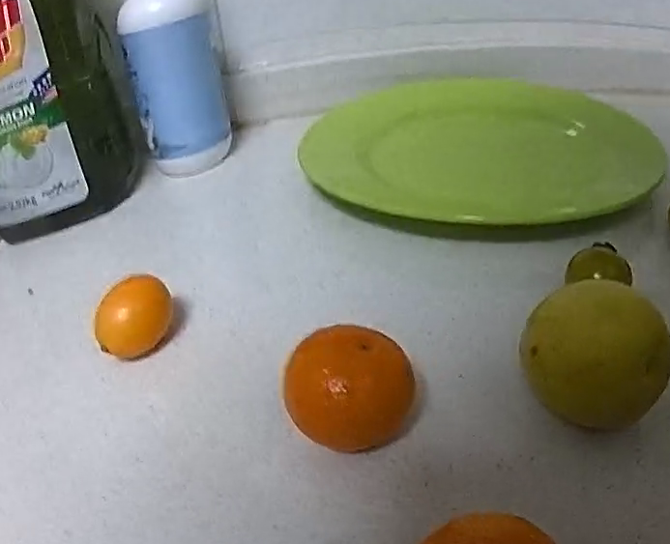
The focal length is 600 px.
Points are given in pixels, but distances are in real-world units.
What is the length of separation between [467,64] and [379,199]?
22.4cm

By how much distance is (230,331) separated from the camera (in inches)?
10.14

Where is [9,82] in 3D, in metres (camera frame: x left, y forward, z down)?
(0.200, 0.315, -0.127)

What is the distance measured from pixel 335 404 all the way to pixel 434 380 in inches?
2.15

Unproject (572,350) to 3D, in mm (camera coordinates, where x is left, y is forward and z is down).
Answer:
(-71, 167, 22)

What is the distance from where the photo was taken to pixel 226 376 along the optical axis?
23.4 centimetres

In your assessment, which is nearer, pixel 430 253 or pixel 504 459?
pixel 504 459

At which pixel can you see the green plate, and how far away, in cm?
(482,161), 35.3 cm

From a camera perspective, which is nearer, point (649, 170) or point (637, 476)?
point (637, 476)

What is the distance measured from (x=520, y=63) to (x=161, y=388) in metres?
0.383

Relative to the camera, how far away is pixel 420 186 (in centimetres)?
33.1

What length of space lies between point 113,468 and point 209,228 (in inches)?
6.54

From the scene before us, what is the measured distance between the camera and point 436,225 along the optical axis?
0.305m

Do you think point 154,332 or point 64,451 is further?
point 154,332

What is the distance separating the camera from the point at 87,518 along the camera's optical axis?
0.187 metres

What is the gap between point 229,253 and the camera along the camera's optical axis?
312 mm

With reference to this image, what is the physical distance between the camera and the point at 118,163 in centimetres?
38.5

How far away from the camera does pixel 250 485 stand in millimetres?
189
